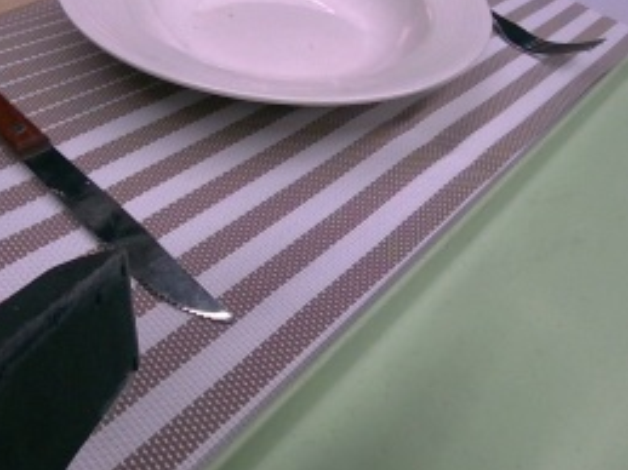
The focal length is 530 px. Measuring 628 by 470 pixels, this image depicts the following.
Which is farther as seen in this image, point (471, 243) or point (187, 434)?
point (471, 243)

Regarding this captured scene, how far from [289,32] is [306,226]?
13.3 centimetres

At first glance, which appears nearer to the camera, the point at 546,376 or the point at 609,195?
the point at 546,376

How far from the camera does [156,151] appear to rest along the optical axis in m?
0.224

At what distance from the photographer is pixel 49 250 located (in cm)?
18.7

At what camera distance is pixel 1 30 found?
272 mm

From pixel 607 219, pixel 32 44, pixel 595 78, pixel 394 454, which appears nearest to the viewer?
pixel 394 454

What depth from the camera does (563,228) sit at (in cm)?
21.4

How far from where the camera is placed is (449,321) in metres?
0.179

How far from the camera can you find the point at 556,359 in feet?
0.567

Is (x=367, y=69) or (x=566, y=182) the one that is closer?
(x=566, y=182)

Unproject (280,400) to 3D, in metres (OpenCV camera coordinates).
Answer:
(-0.009, 0.047, 0.150)

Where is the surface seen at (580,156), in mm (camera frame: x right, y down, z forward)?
(129, -38, 246)

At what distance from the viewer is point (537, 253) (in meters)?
0.204

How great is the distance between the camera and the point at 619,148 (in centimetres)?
25.4

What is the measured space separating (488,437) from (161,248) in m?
0.125

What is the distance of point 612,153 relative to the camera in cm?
25.1

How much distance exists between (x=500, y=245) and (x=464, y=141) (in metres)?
0.067

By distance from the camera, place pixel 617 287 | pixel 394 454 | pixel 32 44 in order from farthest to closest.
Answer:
pixel 32 44
pixel 617 287
pixel 394 454

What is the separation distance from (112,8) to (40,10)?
0.082m

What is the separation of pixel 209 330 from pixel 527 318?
110 millimetres

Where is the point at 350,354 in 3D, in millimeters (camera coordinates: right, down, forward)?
(12, 38, 165)

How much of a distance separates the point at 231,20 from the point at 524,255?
0.196m
